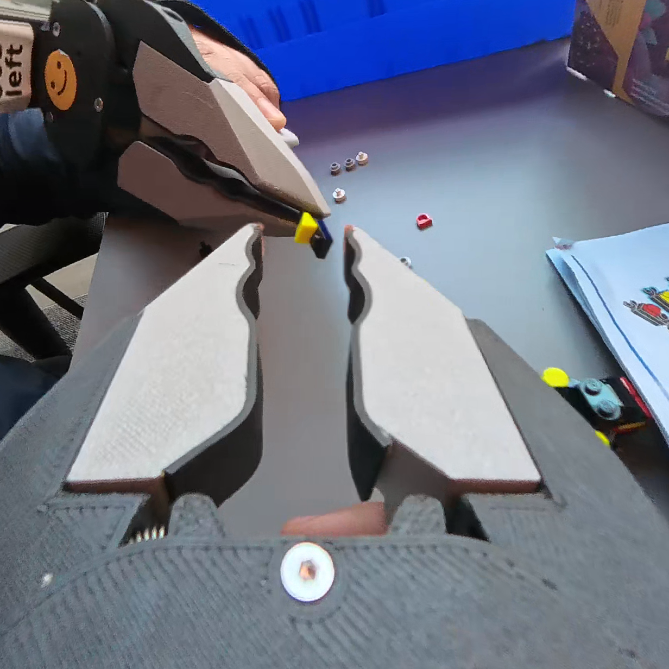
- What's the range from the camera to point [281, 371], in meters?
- Its depth is about 0.22 meters.
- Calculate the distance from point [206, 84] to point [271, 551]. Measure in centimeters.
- Around 15 centimeters.
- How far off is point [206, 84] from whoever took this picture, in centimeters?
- Estimated at 14 centimeters.
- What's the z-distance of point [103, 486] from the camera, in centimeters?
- Estimated at 6 centimeters.
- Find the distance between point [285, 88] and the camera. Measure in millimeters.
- It's about 337 millimeters away.
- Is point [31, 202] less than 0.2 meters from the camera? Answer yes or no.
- No
